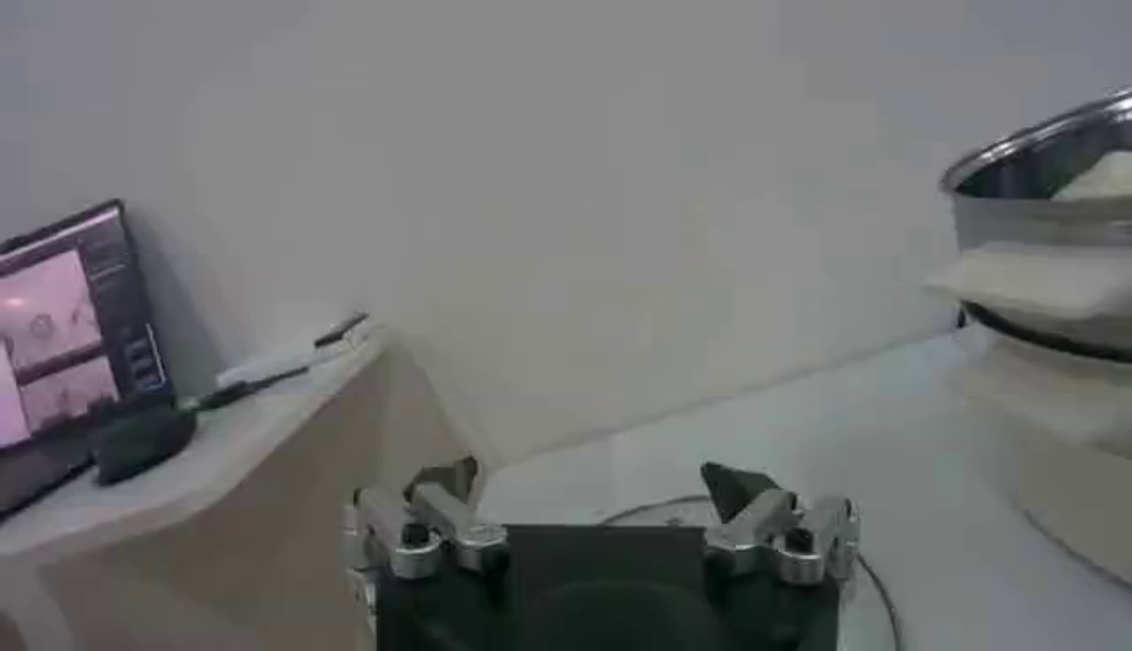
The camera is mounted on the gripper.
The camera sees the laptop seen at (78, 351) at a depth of 673 millimetres.
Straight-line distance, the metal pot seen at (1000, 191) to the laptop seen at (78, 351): 906 millimetres.
